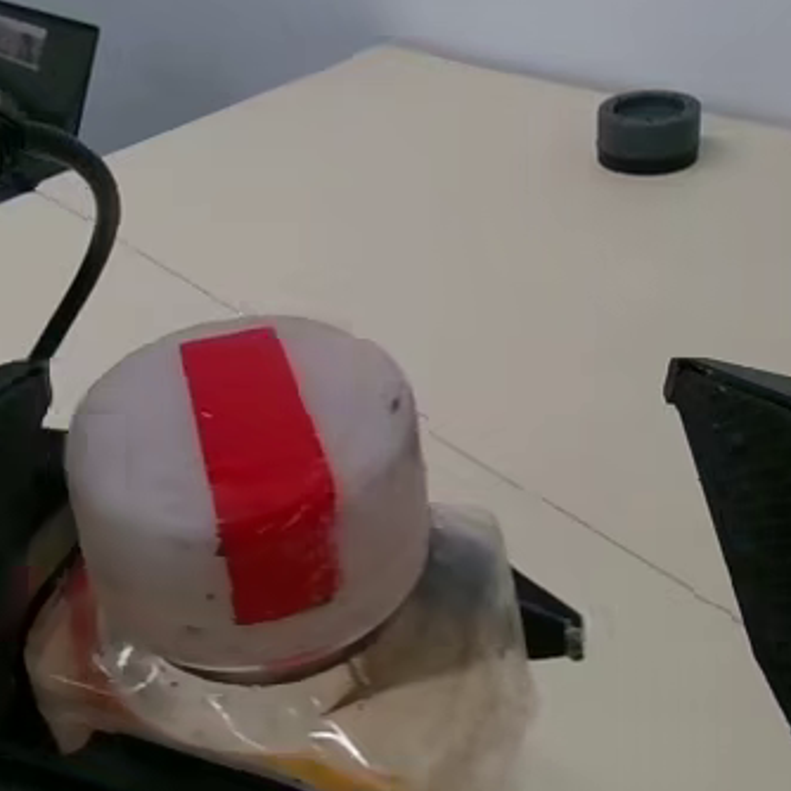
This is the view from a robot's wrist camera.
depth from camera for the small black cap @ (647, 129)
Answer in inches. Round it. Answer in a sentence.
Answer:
The depth of the small black cap @ (647, 129) is 23 inches.
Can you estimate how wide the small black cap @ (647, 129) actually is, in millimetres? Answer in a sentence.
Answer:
The physical width of the small black cap @ (647, 129) comes out to 63 millimetres.
